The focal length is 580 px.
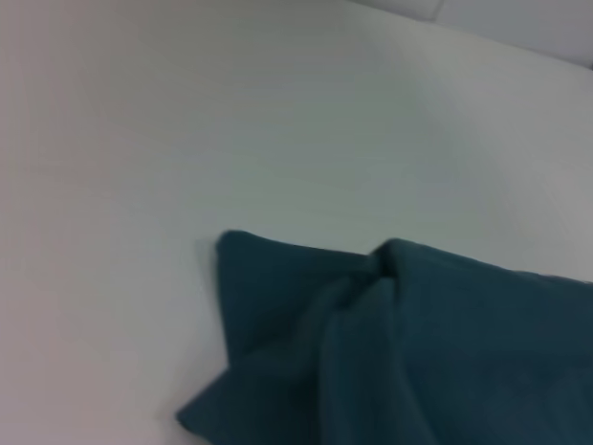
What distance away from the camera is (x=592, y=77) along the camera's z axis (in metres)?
1.089

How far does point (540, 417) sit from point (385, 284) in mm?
92

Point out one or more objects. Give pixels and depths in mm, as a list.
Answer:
- shirt (448, 358): 279 mm

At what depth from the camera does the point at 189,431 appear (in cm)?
23.8

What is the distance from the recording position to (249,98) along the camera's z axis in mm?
517

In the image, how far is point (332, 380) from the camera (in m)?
0.238

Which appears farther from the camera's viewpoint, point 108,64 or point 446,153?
point 446,153

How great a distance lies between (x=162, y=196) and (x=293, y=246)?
0.284 ft

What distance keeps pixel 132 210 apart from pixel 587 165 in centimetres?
55.9

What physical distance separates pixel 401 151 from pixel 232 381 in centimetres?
33.7

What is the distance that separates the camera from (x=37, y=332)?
251mm

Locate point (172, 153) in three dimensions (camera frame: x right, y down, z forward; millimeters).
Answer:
(-85, -48, 402)

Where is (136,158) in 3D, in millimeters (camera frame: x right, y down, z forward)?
(-105, -42, 383)

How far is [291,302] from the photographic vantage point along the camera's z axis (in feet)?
1.032

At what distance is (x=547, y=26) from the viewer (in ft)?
3.481

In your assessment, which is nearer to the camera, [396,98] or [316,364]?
[316,364]

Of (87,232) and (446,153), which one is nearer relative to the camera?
(87,232)

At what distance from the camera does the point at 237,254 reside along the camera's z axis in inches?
13.00
